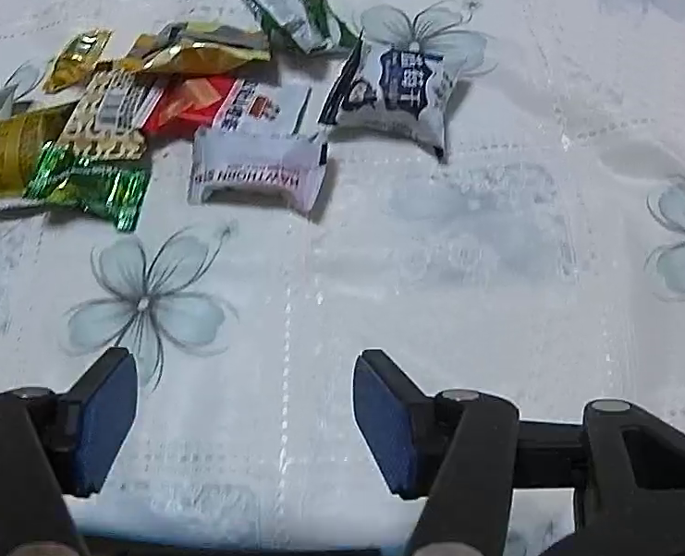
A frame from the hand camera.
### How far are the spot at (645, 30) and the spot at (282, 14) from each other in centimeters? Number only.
19.2

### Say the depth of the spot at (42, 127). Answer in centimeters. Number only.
32.2

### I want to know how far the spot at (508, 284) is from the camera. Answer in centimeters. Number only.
27.5

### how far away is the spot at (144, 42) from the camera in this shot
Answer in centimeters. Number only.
34.8

